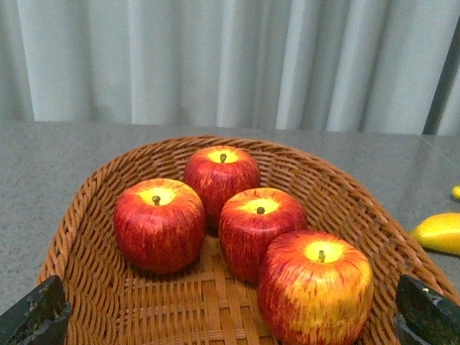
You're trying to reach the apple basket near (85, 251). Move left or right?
Left
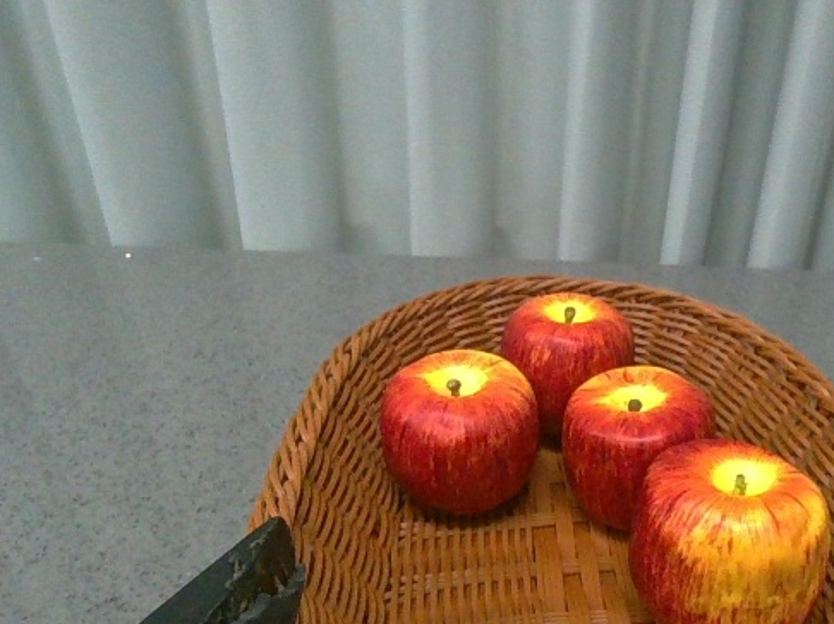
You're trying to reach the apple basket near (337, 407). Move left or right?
Left
